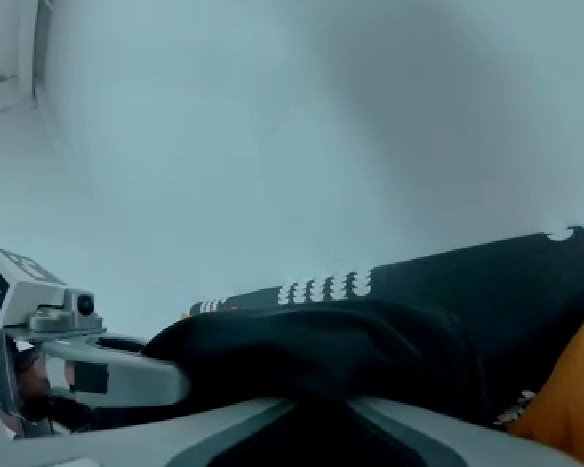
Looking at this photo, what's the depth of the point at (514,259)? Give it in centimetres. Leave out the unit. 30.5
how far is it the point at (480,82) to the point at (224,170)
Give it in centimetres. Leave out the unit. 59.0
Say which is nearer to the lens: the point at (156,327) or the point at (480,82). point at (480,82)
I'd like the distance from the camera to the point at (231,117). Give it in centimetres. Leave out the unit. 57.2
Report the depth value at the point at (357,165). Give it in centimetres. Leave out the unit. 45.2
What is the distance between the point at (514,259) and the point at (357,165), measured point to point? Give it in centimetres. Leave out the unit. 32.8
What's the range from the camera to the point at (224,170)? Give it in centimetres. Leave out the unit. 65.7
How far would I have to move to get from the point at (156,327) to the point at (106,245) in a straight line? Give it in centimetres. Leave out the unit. 75.7
